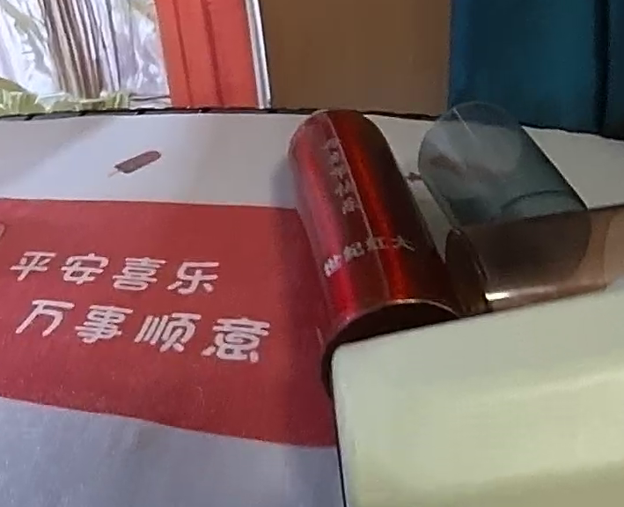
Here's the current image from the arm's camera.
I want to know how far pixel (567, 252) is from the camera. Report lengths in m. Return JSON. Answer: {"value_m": 0.267}
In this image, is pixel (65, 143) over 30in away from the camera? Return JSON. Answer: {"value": false}
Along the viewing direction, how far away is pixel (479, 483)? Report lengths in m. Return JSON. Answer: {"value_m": 0.181}
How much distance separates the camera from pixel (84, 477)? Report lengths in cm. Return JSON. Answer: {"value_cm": 24.5}
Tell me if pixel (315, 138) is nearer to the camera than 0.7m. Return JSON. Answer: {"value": true}
